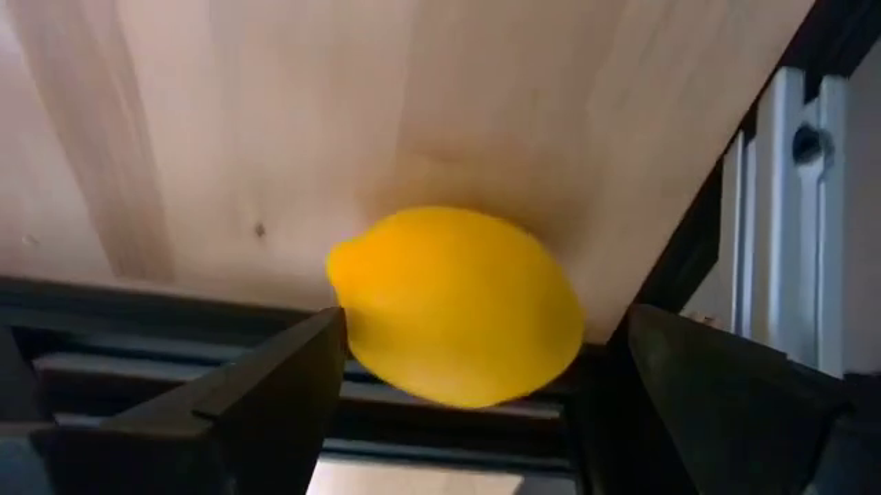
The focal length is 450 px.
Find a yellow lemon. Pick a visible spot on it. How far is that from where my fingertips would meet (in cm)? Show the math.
Where the fingertips would meet: pixel (485, 330), depth ~ 11.0 cm
Yellow lemon: pixel (457, 296), depth ~ 11.1 cm
Ahead = object depth - fingertip depth = 11.1 - 11.0 = 0.1 cm
Right of the fingertips ~ -0.7 cm
Down from the fingertips ~ -0.8 cm
Total distance = sqrt(ahead**2 + right**2 + down**2) = sqrt(0.1**2 + (-0.7)**2 + (-0.8)**2) = 1.1 cm
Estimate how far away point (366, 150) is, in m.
0.126
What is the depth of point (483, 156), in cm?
12.7
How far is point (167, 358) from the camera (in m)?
0.159
